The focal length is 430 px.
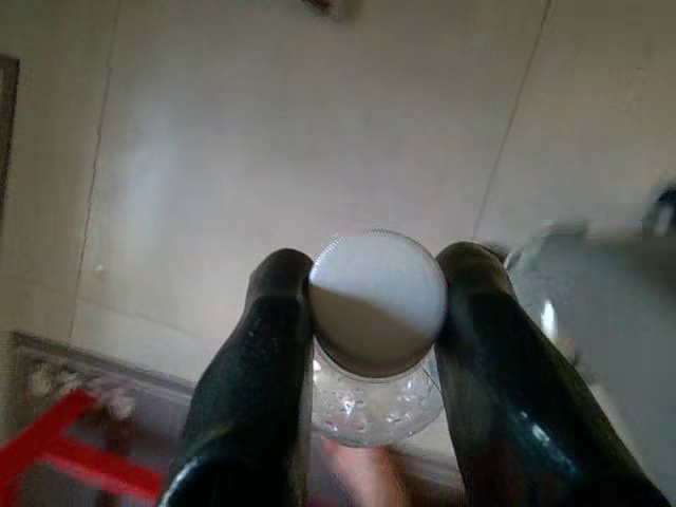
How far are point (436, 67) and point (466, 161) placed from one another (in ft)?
0.447

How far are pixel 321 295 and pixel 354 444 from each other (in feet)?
0.233

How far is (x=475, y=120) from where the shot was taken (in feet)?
1.960

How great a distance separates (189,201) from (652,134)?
2.204 ft

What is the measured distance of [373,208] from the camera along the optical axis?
24.94 inches

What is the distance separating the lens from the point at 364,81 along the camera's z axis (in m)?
0.609

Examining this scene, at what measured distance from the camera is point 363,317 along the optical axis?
8.0 centimetres

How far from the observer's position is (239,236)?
672mm

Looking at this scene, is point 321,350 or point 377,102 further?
point 377,102

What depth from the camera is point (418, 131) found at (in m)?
0.609

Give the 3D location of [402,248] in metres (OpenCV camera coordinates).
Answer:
(0.011, 0.000, 0.083)

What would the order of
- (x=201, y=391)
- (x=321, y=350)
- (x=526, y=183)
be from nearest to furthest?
1. (x=201, y=391)
2. (x=321, y=350)
3. (x=526, y=183)

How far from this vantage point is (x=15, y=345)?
0.769 m

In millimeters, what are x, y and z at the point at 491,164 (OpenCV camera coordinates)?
(208, -121, 603)

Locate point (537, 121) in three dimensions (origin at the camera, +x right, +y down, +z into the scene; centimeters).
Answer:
(26.6, -17.7, 58.8)

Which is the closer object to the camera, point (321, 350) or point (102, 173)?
point (321, 350)

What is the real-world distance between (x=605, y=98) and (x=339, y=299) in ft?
2.109

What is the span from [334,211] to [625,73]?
434 mm

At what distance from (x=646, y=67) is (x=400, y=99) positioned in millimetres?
323

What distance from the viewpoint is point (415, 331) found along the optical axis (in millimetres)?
78

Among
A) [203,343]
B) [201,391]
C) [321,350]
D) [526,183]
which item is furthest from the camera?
[203,343]

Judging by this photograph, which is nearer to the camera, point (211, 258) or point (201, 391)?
point (201, 391)

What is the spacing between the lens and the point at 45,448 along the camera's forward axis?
2.145ft
